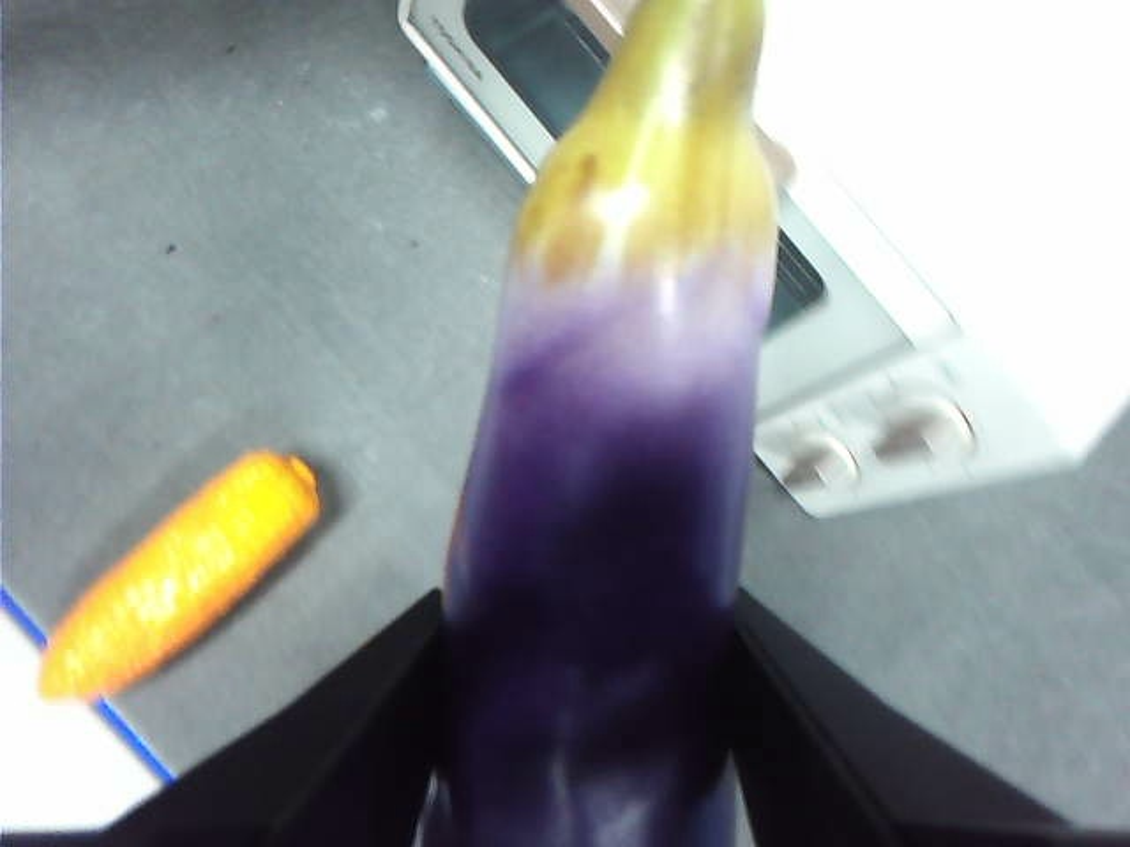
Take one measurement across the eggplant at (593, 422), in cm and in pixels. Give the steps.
Physical size: about 3.3 cm
Endpoints: (481, 415), (751, 434)
Apparent size = sqrt((751 - 481)^2 + (434 - 415)^2) = 271 px
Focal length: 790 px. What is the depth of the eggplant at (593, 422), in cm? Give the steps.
Distance from the camera = focal length * physical size / apparent size = 790 * 3.3 / 271 = 9.6 cm
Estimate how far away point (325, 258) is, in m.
0.429
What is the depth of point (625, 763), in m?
0.087
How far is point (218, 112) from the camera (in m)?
0.429
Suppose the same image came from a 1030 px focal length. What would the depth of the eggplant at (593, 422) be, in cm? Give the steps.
Distance from the camera = focal length * physical size / apparent size = 1030 * 3.3 / 271 = 12.5 cm
